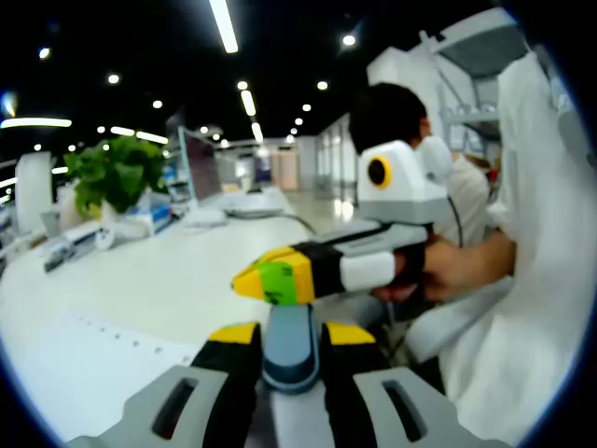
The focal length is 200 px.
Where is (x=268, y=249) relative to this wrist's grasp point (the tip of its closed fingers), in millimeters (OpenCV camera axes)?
(-40, -25, 159)

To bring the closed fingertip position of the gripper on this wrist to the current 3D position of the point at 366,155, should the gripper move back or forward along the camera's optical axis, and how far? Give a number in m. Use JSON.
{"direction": "forward", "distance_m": 0.036}

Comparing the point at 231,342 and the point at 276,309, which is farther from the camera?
the point at 276,309

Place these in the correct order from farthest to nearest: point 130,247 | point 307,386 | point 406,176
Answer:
point 130,247, point 406,176, point 307,386

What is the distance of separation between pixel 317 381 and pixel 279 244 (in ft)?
0.75

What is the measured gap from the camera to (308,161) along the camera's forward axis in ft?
19.59

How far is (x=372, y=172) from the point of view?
0.16m

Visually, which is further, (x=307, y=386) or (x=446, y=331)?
(x=446, y=331)

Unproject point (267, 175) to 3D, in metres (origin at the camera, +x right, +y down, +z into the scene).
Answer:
(-0.955, -1.794, 6.040)

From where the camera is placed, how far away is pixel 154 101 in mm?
2553

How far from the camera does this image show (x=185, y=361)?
0.09m

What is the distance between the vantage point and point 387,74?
5.796 ft

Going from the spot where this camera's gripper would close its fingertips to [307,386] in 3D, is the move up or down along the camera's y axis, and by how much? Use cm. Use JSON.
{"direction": "down", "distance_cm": 2.4}

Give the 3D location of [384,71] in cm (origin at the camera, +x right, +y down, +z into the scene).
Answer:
(114.9, -211.6, 178.6)

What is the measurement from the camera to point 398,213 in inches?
5.53

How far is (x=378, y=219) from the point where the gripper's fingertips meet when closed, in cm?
10.3

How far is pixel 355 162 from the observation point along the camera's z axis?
4353 mm

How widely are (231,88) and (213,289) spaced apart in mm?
4272

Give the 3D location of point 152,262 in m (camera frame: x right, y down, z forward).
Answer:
(-0.214, 0.045, 0.234)

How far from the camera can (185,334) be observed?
11.7cm

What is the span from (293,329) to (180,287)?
0.15 m

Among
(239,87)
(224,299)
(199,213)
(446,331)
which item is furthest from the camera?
(239,87)

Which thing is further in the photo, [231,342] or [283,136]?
[283,136]

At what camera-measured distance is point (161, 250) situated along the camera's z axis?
0.28 m

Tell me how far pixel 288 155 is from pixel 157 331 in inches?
248.30

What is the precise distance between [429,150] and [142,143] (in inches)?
22.28

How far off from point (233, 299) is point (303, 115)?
565.1cm
